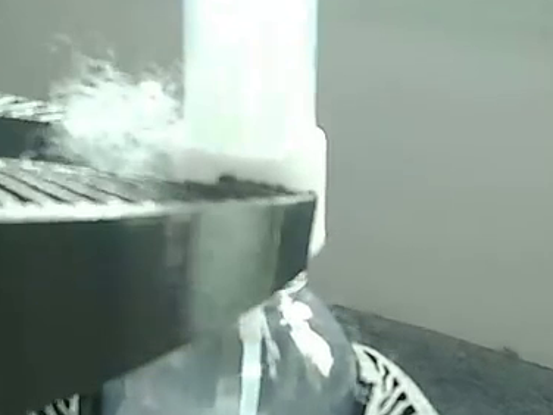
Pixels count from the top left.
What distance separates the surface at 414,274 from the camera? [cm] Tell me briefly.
In this image, the depth of the surface at 414,274 is roughly 48.5 centimeters.
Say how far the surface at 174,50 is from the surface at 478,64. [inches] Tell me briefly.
Measured in 3D, the distance from the surface at 174,50 to the surface at 478,64 is 8.7 inches.
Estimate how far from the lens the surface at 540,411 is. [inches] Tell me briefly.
The range from the camera to the surface at 540,411 is 16.1 inches.
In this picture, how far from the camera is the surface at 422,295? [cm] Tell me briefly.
From where the picture was taken, the surface at 422,295 is about 48.6 centimeters away.
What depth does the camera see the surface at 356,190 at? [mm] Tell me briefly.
Looking through the camera, the surface at 356,190 is about 486 millimeters away.
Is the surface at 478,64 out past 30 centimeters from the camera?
Yes.
